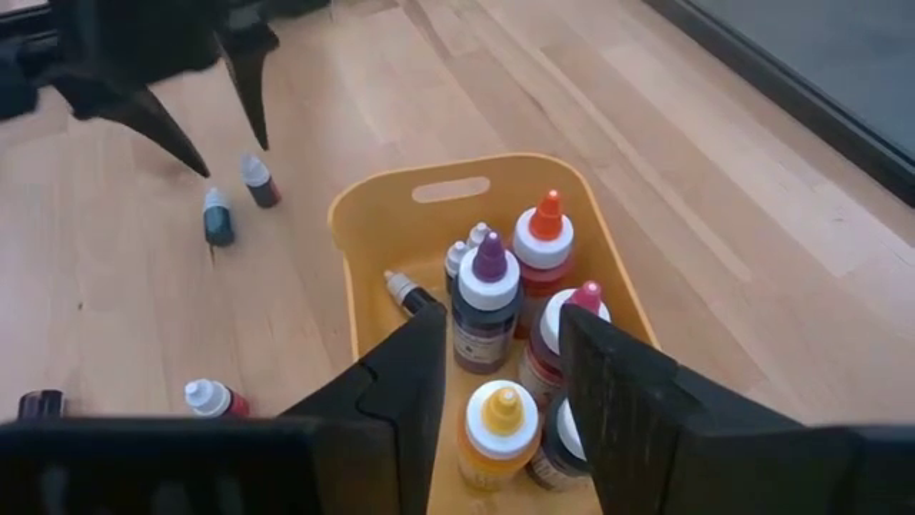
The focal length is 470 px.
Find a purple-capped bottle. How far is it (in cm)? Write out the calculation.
Location: (488, 286)
Endpoints: (452, 294), (519, 311)
Apparent size = √((519 - 452)² + (311 - 294)²) = 69 px
Actual size ≈ 3.2 cm
Depth = focal length · actual size / apparent size = 470 · 3.2 / 69 = 21.8 cm
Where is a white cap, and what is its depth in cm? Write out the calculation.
Location: (501, 448)
Endpoints: (502, 381), (502, 459)
Apparent size = 459 - 381 = 78 px
Actual size ≈ 2.8 cm
Depth = focal length · actual size / apparent size = 470 · 2.8 / 78 = 16.9 cm
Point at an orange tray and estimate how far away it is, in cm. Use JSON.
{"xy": [411, 209], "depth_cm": 27.8}
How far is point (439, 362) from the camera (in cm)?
8.6
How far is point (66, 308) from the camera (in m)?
0.31
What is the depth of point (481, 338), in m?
0.23
